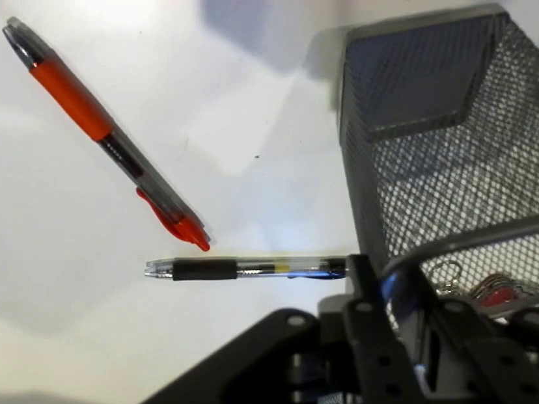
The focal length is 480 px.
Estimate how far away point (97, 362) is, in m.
0.346
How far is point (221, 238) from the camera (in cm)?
29.0
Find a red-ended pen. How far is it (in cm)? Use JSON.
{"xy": [34, 53], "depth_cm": 19.8}
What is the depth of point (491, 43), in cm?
20.4
